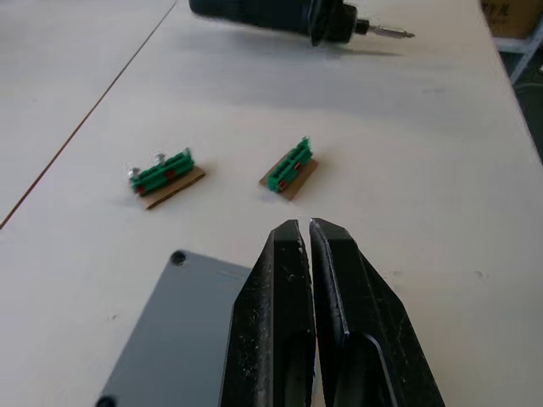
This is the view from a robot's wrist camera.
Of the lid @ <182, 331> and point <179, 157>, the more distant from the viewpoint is point <179, 157>.
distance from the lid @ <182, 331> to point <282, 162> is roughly 14.4 centimeters
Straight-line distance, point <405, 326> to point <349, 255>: 1.8 centimeters.
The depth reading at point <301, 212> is 23.6 centimeters.
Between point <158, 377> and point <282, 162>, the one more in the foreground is point <158, 377>.
